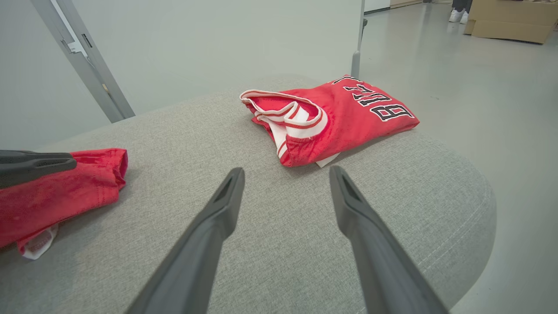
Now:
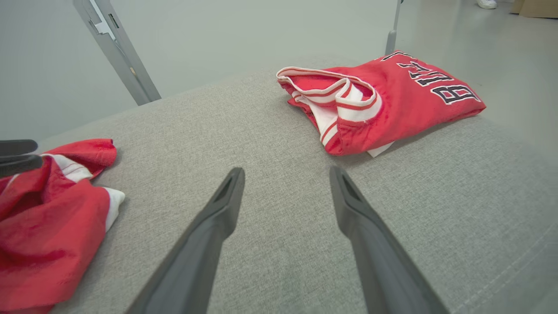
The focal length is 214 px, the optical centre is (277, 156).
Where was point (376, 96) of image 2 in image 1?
[322, 115]
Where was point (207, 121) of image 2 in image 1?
[177, 138]
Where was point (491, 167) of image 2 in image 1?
[417, 172]
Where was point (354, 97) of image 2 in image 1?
[300, 118]
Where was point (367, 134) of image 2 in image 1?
[312, 148]
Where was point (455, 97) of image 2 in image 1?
[391, 114]
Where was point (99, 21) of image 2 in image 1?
[72, 40]
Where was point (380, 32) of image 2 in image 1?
[345, 53]
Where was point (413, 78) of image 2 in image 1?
[356, 99]
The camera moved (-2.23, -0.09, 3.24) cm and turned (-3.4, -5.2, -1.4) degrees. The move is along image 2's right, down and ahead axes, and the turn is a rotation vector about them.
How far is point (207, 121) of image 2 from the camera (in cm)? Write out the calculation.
Match in image 1: (177, 138)
Lens distortion: small
Without the rotation = (177, 138) rotated by (3.4, 5.2, 1.4) degrees = (200, 124)
Disparity in x = 200 - 207 = -7 px, too small to triangulate
Estimated depth: about 29.6 cm
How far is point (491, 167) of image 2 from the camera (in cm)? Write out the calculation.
Match in image 1: (417, 172)
Lens distortion: too large to triangulate
Estimated depth: about 19.1 cm
